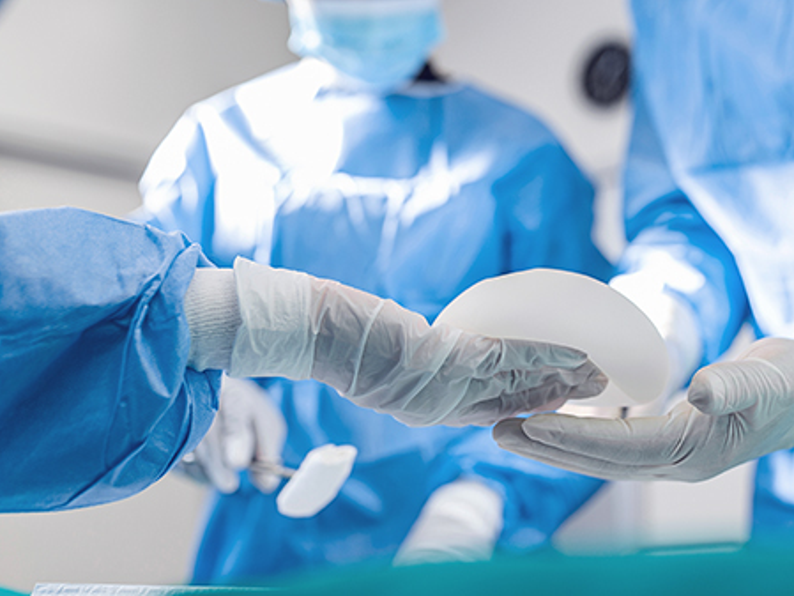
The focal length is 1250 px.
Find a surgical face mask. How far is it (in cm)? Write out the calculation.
Position in the image: (368, 32)
Endpoints: (292, 27), (442, 38)
Apparent size = √((442 − 292)² + (38 − 27)²) = 150 px
Actual size ≈ 13.5 cm
Depth = focal length × actual size / apparent size = 1250 × 13.5 / 150 = 112.5 cm
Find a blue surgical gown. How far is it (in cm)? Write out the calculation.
Position in the image: (386, 241)
Endpoints: (361, 92), (389, 556)
Apparent size = √((389 − 361)² + (556 − 92)²) = 465 px
Actual size ≈ 39.4 cm
Depth = focal length × actual size / apparent size = 1250 × 39.4 / 465 = 105.9 cm
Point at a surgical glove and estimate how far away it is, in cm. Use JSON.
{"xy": [740, 405], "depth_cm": 74.7}
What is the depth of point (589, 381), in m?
0.812
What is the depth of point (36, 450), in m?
0.673
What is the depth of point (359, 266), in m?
1.053
